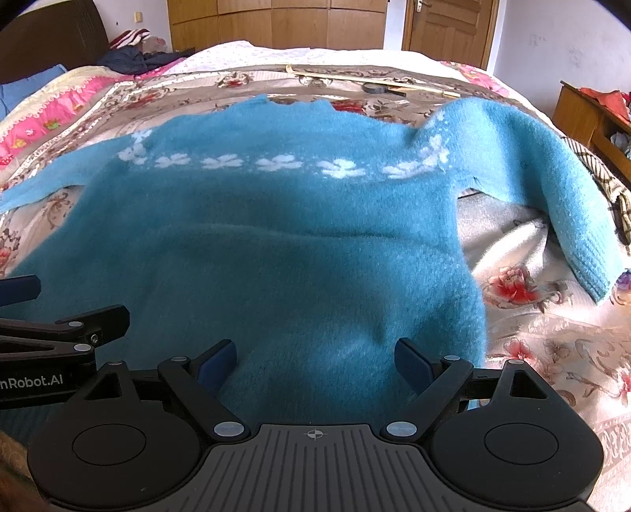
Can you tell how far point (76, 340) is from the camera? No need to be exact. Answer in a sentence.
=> It's about 0.09m away.
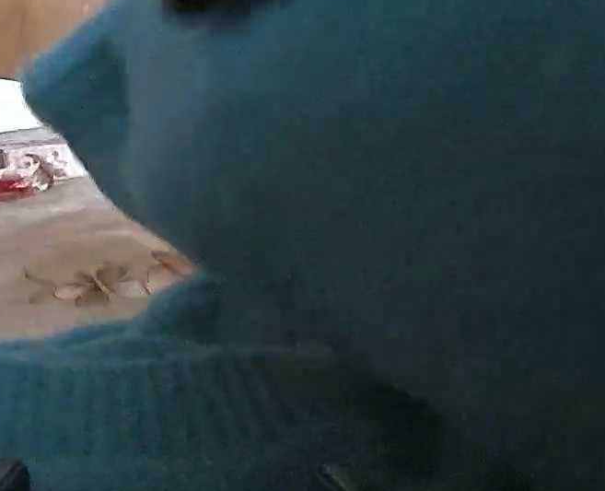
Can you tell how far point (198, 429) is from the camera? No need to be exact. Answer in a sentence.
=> It's about 0.16m away.
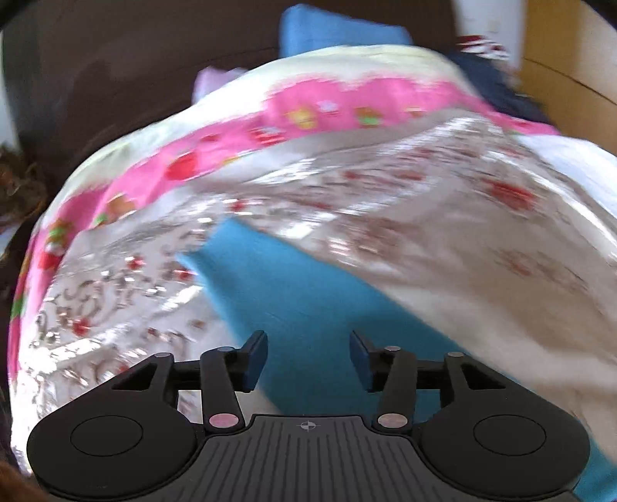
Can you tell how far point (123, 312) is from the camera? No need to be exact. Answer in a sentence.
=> It's about 0.27m away.
